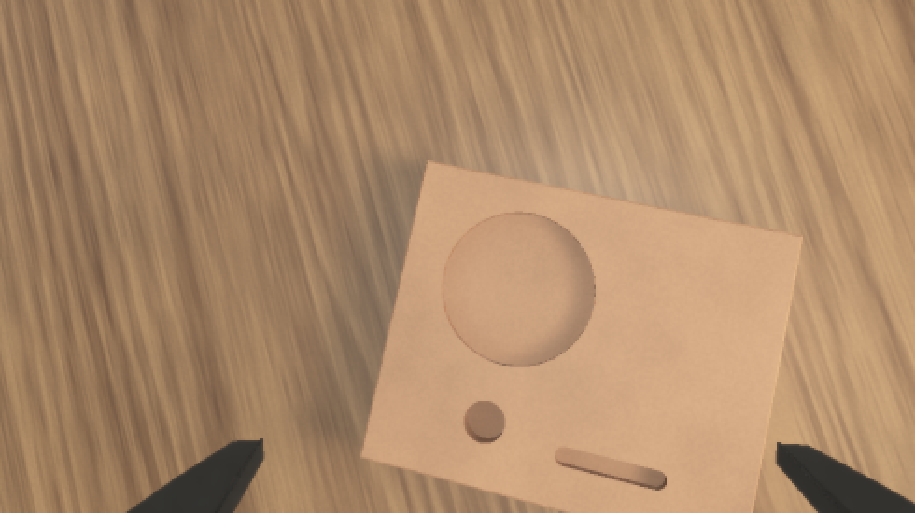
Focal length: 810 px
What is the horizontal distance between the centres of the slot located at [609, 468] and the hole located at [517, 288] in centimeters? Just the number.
4.5
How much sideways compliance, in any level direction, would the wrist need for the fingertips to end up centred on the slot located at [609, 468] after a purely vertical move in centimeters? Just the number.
2.1
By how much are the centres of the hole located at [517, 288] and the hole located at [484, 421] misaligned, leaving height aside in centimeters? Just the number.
3.2
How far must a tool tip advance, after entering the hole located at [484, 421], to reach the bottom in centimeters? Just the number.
0.7
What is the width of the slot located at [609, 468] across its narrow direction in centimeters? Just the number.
0.4
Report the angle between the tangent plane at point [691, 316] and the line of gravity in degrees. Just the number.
90
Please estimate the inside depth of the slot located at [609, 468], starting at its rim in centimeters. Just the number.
0.4
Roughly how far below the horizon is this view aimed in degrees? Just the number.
81
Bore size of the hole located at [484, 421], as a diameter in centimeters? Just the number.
1.0
